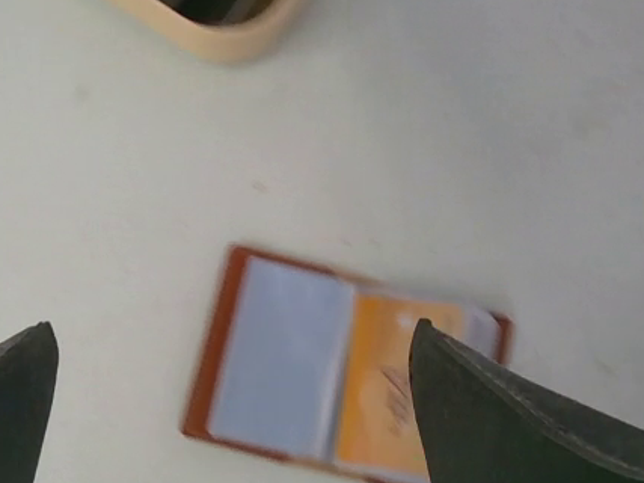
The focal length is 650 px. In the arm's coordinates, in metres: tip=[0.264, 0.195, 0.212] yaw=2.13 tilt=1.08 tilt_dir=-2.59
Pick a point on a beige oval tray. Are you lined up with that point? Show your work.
Beige oval tray: at (225, 44)
Spot straight below the gripper: (229, 368)
Gap right in the image ~ -0.002 m
Gap up in the image ~ 0.171 m
Image right, in the arm's axes = (cos(yaw), sin(yaw)) = (cos(2.13), sin(2.13)) = (-0.531, 0.848)
Image up, in the arm's axes = (-sin(yaw), cos(yaw)) = (-0.848, -0.531)
Move = gap right * image right + gap up * image up = -0.002 * (-0.531, 0.848) + 0.171 * (-0.848, -0.531) = (-0.144, -0.092) m
Goal = tip + move = (0.264, 0.195) + (-0.144, -0.092) = (0.120, 0.103) m
Distance to move = sqrt((-0.144)**2 + (-0.092)**2) = 0.171 m
Lined up (within 0.02 m)? 0.171 >= 0.02, so no
